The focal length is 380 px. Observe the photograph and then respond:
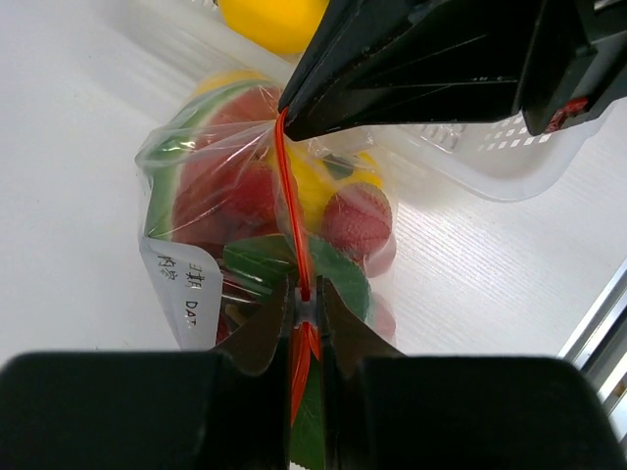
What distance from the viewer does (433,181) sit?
1.069 feet

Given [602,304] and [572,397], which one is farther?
[602,304]

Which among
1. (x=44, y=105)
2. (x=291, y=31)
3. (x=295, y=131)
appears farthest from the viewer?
(x=44, y=105)

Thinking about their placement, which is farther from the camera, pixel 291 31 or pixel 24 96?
pixel 24 96

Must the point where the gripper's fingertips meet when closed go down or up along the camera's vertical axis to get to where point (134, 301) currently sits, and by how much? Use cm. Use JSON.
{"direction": "down", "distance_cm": 3.7}

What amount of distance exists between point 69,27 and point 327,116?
34.0cm

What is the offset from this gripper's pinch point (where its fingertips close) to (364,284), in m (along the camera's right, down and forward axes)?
(0.024, 0.001, 0.018)

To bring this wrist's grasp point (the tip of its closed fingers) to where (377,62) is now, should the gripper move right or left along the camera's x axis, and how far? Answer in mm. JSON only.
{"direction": "right", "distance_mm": 19}

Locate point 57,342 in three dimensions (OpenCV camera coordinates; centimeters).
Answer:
(-23.7, 9.6, 34.8)

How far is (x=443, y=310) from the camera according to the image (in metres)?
0.328

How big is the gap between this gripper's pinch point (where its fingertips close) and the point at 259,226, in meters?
0.034

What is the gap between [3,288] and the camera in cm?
35.0

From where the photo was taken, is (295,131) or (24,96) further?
(24,96)

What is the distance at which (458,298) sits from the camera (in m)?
0.327

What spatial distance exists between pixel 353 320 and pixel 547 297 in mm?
292

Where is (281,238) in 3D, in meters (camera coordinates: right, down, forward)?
(-0.014, 0.000, 0.156)

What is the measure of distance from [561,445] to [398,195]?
1.009ft

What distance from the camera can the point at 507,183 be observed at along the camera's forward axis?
0.222m

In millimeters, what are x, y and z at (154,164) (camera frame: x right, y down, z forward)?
(-68, -32, 162)

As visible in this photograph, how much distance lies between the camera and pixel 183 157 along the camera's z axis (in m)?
0.160

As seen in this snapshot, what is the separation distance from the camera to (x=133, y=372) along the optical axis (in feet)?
0.109

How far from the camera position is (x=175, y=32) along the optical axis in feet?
1.102

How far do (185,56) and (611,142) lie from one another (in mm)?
373

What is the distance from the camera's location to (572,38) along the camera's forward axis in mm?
82

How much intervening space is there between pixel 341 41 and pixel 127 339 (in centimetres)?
33.0

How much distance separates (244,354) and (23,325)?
377 millimetres

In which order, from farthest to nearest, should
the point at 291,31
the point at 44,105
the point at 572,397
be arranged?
the point at 44,105, the point at 291,31, the point at 572,397
